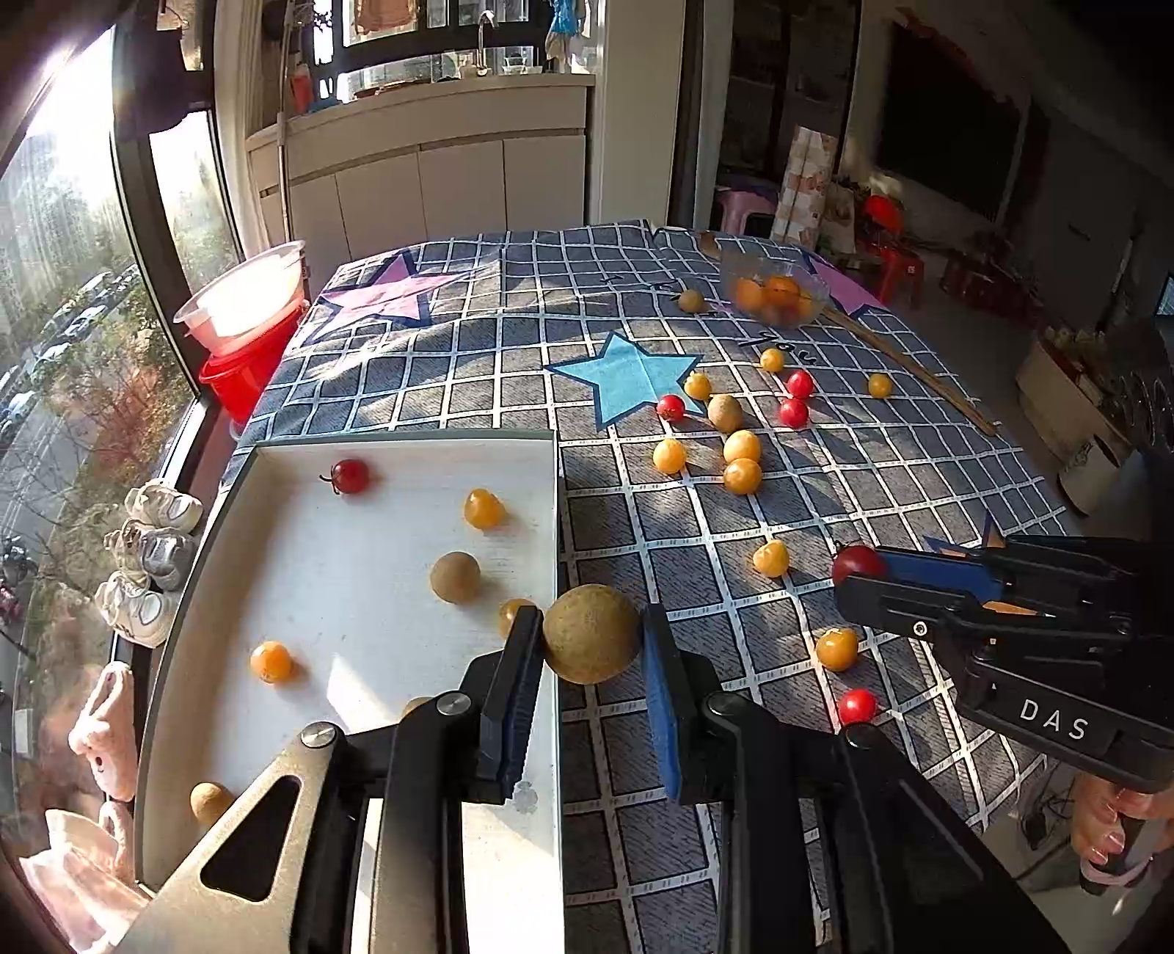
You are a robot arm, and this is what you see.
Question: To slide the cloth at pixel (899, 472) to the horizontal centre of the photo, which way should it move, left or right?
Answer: left

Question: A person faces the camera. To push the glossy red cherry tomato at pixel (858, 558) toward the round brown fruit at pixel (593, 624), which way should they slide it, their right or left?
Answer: right

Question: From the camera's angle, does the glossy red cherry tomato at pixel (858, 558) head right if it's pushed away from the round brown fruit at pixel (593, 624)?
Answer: yes

